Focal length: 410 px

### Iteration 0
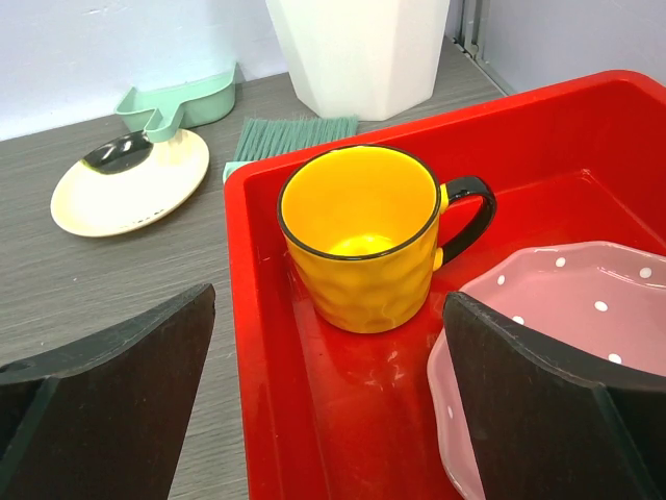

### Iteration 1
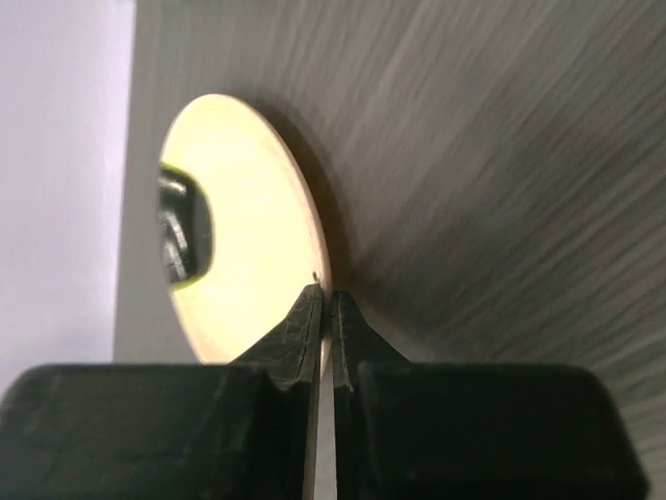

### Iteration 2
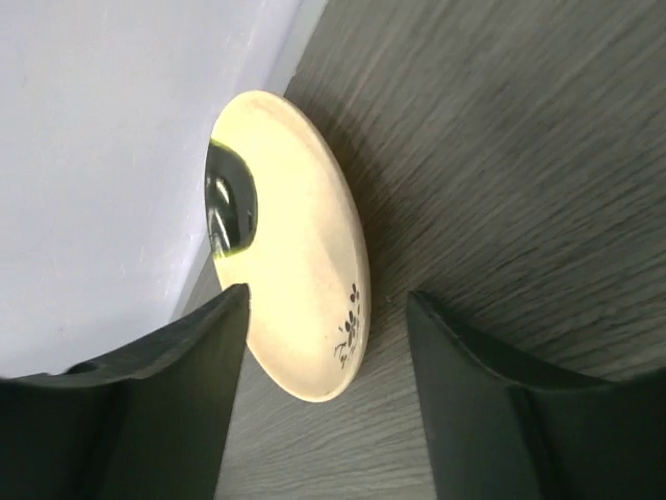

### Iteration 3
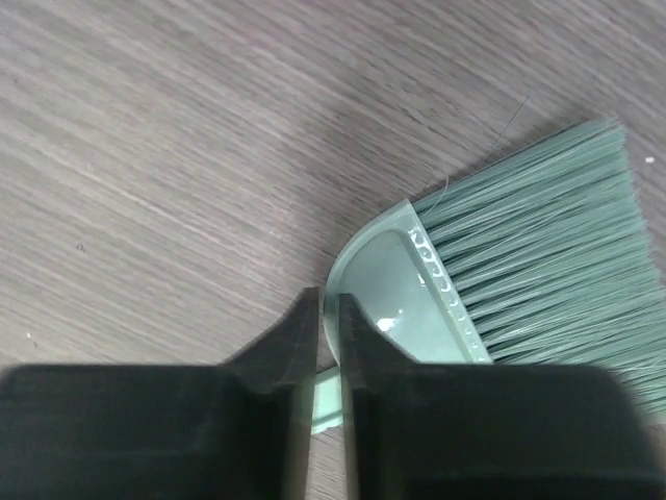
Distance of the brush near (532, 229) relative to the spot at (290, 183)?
3.4 inches.
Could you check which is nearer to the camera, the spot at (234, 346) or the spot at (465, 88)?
The spot at (465, 88).
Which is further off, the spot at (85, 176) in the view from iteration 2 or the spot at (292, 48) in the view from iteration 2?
The spot at (85, 176) in the view from iteration 2.
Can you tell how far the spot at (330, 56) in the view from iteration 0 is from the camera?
14.4 inches.
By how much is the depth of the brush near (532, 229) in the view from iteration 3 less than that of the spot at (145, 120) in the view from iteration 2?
3.3 inches.
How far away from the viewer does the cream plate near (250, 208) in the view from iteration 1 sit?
7.6 inches.
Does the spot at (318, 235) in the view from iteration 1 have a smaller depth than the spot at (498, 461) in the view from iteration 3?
No.
